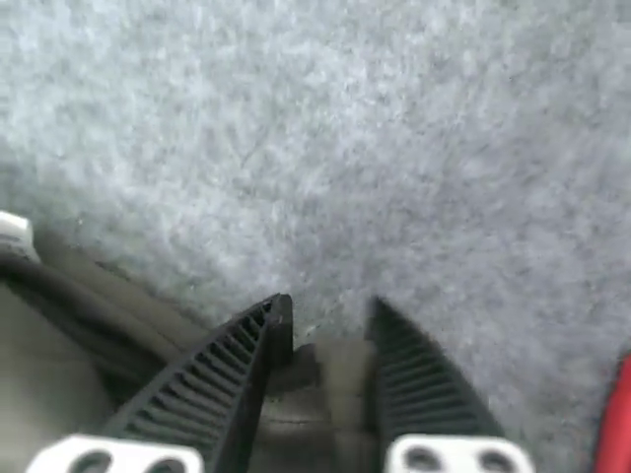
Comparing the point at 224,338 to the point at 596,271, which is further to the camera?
the point at 596,271

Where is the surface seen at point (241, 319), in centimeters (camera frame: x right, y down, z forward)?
(-2.2, 2.1, 11.5)

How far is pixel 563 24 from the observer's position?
0.393 feet

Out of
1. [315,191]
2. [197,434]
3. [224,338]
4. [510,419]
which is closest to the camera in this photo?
[197,434]

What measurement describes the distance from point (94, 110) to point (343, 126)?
6.7 cm

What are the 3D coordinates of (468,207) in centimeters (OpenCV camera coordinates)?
(4.2, -0.9, 13.1)

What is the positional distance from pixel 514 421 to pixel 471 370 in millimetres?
25

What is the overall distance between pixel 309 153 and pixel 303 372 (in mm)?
63

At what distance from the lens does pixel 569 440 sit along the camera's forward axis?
0.500 ft

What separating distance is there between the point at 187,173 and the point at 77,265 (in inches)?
1.56

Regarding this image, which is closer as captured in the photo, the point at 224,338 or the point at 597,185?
the point at 224,338

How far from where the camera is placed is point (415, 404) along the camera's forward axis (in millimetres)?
88

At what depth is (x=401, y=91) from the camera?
12.2 cm

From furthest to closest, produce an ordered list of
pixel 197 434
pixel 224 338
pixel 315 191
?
pixel 315 191
pixel 224 338
pixel 197 434

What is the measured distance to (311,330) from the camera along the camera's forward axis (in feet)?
0.452

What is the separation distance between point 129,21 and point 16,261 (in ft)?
0.230

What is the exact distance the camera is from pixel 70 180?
12.3cm

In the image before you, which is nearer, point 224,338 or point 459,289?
point 224,338

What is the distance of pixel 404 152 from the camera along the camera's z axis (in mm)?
126

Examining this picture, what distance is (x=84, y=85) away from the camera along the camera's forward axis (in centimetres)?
11.8

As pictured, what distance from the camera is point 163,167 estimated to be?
4.87 inches

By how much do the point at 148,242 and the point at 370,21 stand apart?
0.087m

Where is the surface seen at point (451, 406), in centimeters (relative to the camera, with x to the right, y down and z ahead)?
(2.5, 3.3, 8.8)
